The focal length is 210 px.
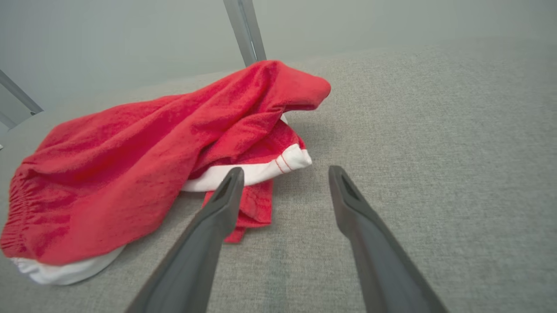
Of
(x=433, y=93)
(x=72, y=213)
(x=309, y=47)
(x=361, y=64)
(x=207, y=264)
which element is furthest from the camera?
(x=309, y=47)

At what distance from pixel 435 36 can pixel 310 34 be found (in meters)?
0.334

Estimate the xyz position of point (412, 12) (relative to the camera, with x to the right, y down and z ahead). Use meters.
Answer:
(0.340, -0.368, 0.535)

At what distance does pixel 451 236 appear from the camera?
123 mm

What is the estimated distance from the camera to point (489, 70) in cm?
22.1

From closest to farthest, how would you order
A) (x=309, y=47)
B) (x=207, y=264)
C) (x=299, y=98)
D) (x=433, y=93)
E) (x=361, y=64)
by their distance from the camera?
(x=207, y=264)
(x=299, y=98)
(x=433, y=93)
(x=361, y=64)
(x=309, y=47)

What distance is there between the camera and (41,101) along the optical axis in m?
0.861

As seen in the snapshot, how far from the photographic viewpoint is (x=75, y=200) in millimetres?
170

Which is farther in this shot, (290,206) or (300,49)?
(300,49)

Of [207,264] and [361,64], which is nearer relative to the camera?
[207,264]

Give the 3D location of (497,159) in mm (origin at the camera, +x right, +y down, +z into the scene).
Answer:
(156, 2, 149)

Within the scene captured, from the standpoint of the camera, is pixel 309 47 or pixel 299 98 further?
pixel 309 47

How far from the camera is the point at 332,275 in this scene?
4.81 inches

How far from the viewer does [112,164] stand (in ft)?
0.555

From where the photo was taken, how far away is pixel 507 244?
115 mm

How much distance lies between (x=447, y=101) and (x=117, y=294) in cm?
30.7

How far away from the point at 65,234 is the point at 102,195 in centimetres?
4.1

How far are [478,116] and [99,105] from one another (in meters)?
0.524

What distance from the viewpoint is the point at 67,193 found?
16.9 centimetres

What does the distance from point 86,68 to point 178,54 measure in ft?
1.217

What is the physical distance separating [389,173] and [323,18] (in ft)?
1.843

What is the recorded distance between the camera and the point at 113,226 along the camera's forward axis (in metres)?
0.142

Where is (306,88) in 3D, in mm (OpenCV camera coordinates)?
(19, -46, 148)
